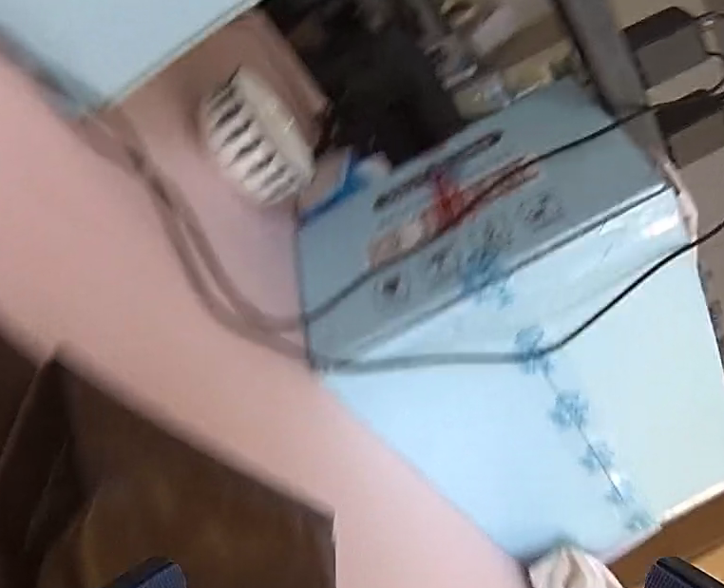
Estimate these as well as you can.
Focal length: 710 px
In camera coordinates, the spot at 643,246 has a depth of 0.449 m.
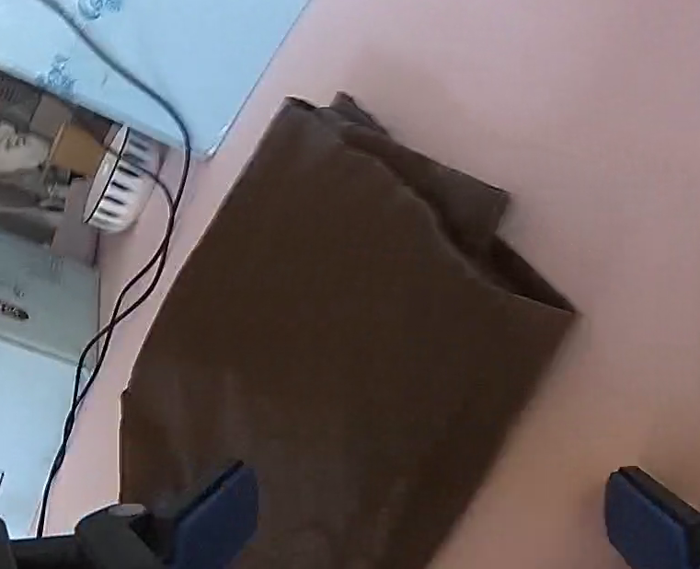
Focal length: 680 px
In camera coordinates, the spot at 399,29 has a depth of 0.343 m.
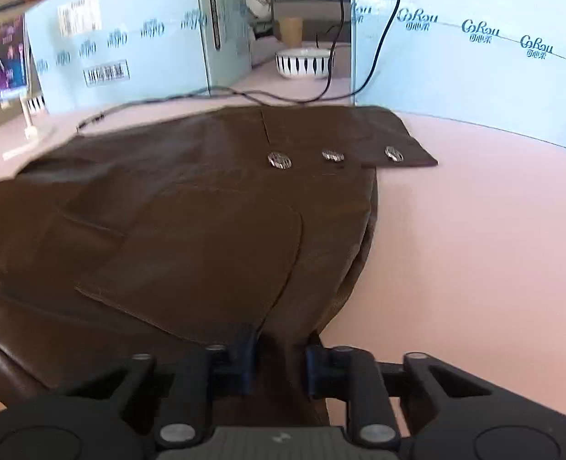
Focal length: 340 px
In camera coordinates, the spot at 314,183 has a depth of 0.250 m.
